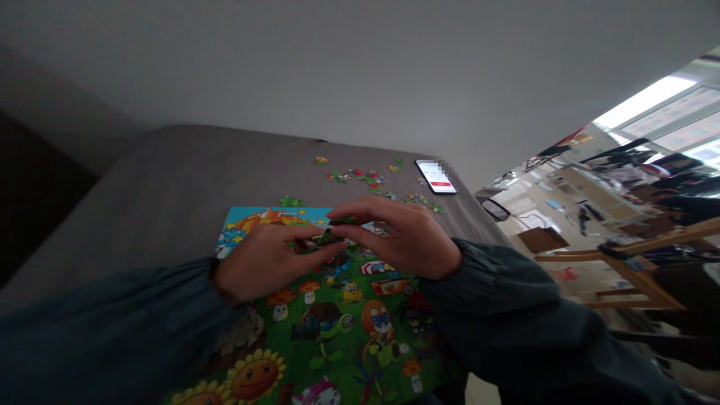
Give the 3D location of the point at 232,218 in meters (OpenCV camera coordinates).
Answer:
(-0.188, 0.028, 0.254)

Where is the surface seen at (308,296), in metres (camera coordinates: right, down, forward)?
(-0.068, 0.149, 0.216)

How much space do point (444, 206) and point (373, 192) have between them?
0.599 feet

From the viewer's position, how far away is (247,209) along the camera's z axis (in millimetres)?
269

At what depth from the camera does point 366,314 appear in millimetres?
222

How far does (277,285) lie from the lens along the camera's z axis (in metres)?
0.157

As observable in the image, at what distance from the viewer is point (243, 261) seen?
15.0cm

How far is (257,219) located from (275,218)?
24 millimetres

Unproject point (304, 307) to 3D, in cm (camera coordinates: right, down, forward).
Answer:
(-7.0, 15.9, 20.7)

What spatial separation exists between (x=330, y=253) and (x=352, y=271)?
92mm

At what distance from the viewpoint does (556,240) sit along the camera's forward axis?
1.478 m

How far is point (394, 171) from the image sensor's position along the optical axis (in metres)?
0.468

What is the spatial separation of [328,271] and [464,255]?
0.173m

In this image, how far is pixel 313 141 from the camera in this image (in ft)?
1.463

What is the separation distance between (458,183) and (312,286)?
1.629ft

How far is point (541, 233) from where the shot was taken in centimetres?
156.7

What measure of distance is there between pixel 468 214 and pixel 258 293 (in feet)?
1.485

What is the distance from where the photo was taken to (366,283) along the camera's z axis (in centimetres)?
25.0
